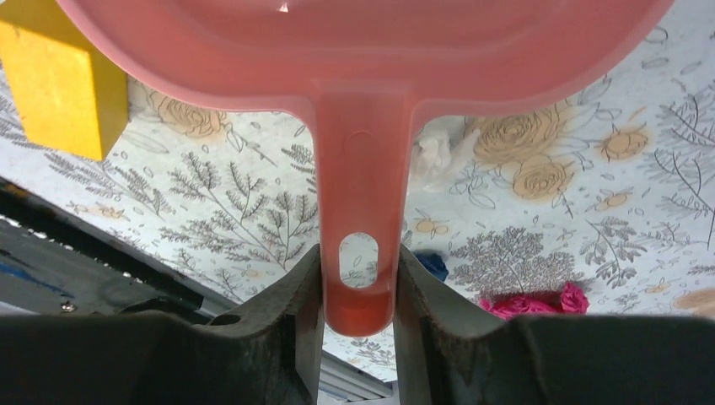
measured depth of the dustpan at x=362, y=51 (cm) ... 9.7
camera depth of pixel x=623, y=384 (cm) ... 3.0
viewer distance to pixel x=685, y=113 (cm) ... 15.7
depth reading for pixel x=301, y=358 (cm) ... 7.7
range to pixel x=682, y=45 (cm) ... 13.3
more distant of pixel x=464, y=318 / pixel x=227, y=204 ... pixel x=227, y=204
